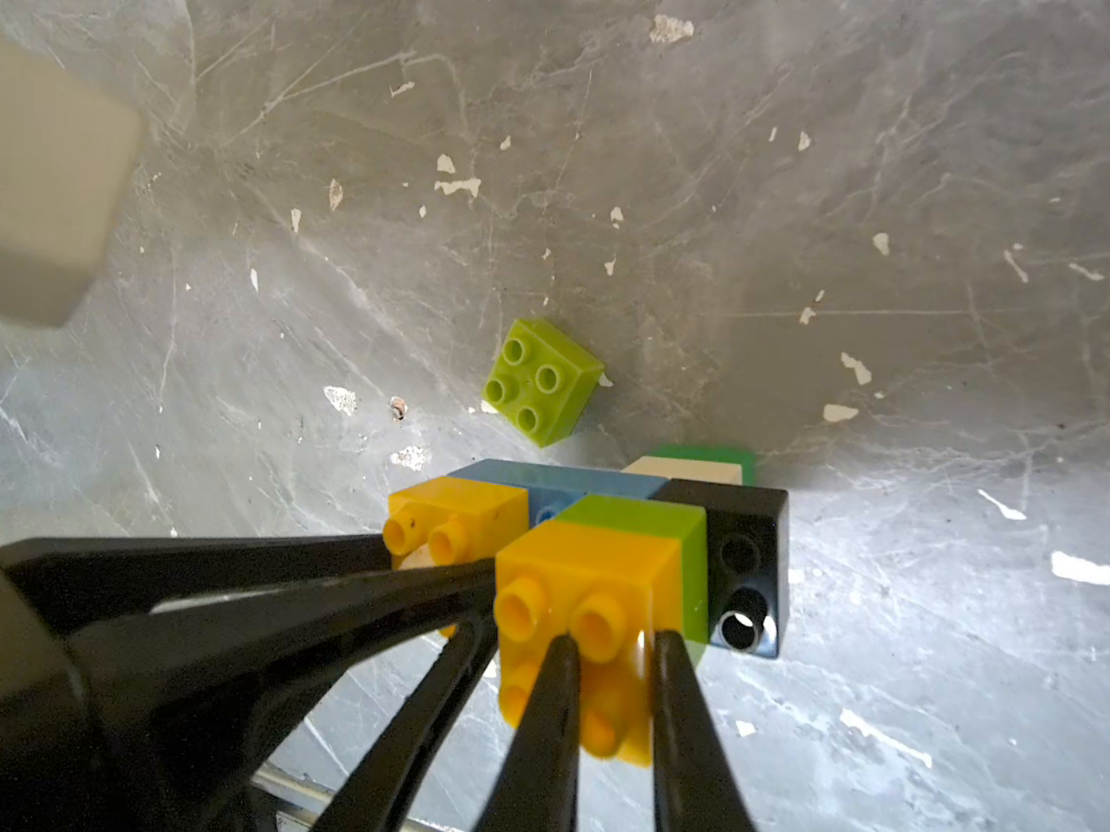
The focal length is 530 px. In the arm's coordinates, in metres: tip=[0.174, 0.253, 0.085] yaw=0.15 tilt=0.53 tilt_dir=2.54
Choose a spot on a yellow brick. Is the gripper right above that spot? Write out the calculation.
Yellow brick: at (587, 581)
Spot straight below the gripper: (613, 660)
Gap right in the picture ≈ -0.001 m
Gap up in the picture ≈ 0.018 m
Picture right, in the arm's axes = (cos(yaw), sin(yaw)) = (cos(0.15), sin(0.15)) = (0.989, 0.149)
Picture up, in the arm's axes = (-sin(yaw), cos(yaw)) = (-0.149, 0.989)
Move = gap right × picture right + gap up × picture up = -0.001 × (0.989, 0.149) + 0.018 × (-0.149, 0.989) = (-0.004, 0.018) m
Target = tip + move = (0.174, 0.253) + (-0.004, 0.018) = (0.170, 0.271) m
Length of the move = √((-0.004)² + 0.018²) = 0.018 m
Lined up (within 0.02 m)? 0.018 < 0.02, so yes
